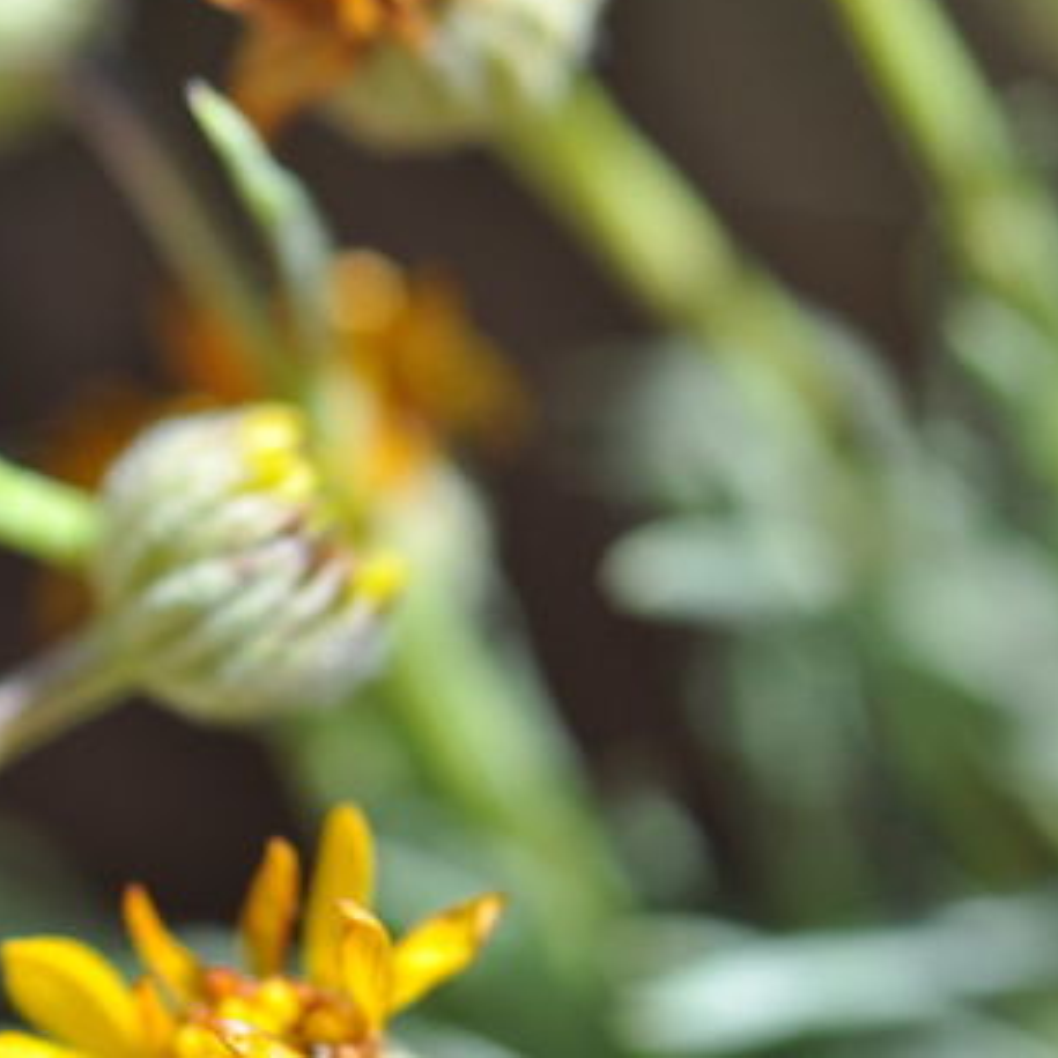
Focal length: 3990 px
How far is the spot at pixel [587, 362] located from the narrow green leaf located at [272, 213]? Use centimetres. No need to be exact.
7 centimetres

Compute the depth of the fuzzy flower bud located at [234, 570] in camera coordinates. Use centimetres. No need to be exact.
13 centimetres

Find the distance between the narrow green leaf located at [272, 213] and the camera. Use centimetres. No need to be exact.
13 centimetres

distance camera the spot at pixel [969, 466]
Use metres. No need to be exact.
0.17 metres

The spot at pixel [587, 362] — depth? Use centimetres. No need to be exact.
20 centimetres

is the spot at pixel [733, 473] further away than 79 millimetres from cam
yes

